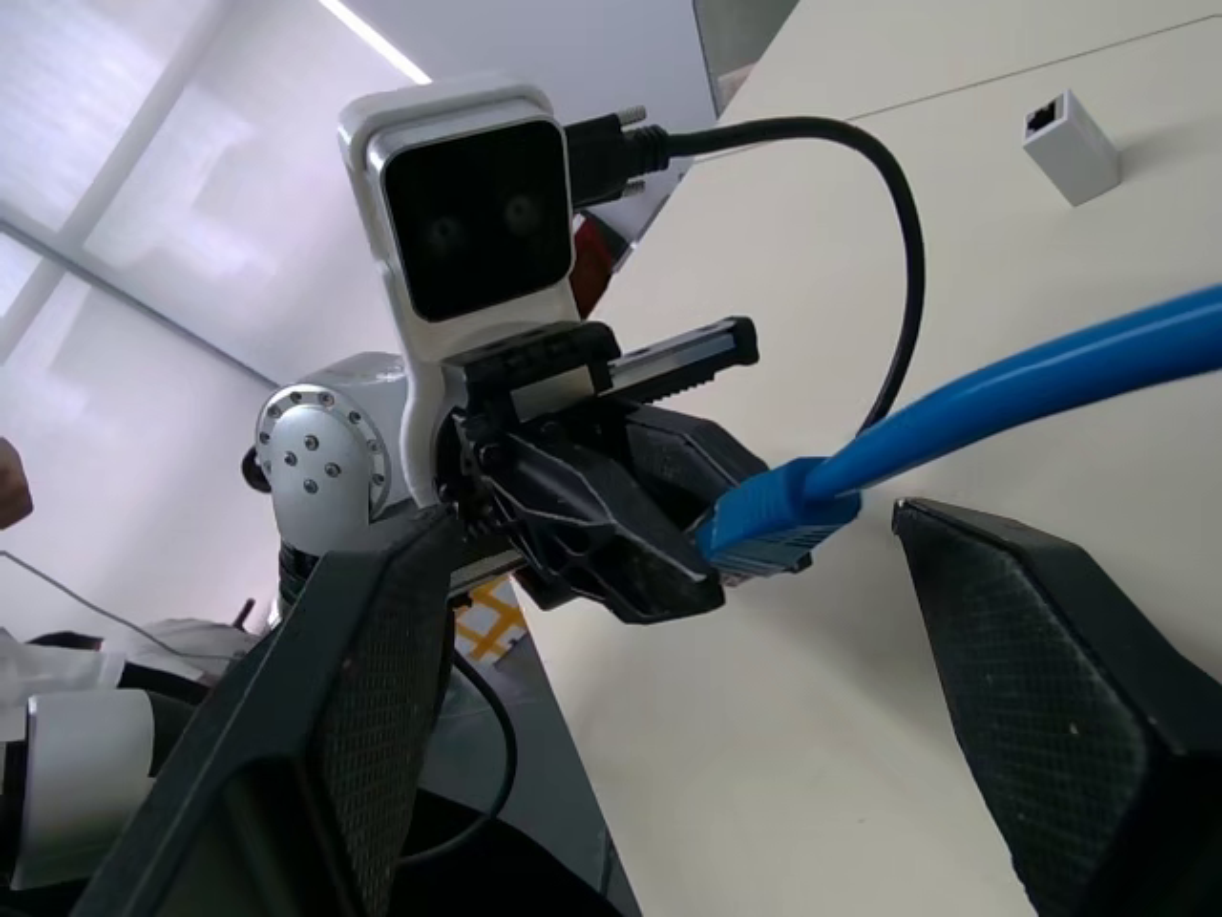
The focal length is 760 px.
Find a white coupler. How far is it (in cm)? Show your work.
Pixel: (1070, 148)
Edge pixels: (1039, 108), (1103, 192)
Apparent span = √((1103 - 1039)² + (192 - 108)²) = 106 px
Physical span ≈ 3.8 cm
Depth = focal length · physical span / apparent span = 760 · 3.8 / 106 = 27.2 cm
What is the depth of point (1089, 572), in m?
0.072
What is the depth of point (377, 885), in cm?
6.8
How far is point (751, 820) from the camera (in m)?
0.259
